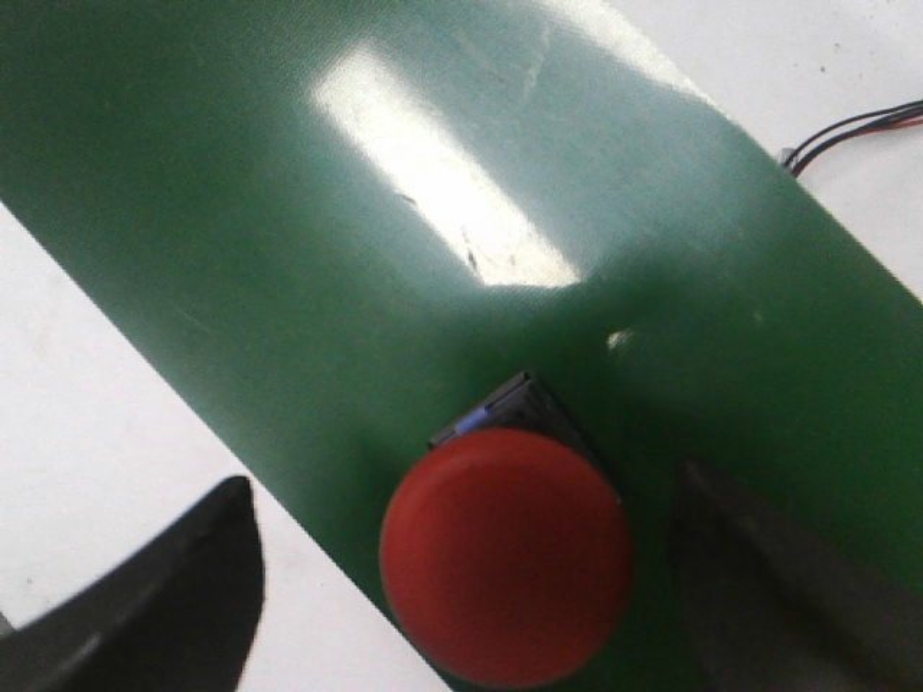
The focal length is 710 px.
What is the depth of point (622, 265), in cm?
17.4
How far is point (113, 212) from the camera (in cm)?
19.3
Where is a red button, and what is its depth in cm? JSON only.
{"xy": [508, 541], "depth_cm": 10.3}
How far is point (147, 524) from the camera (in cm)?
27.0
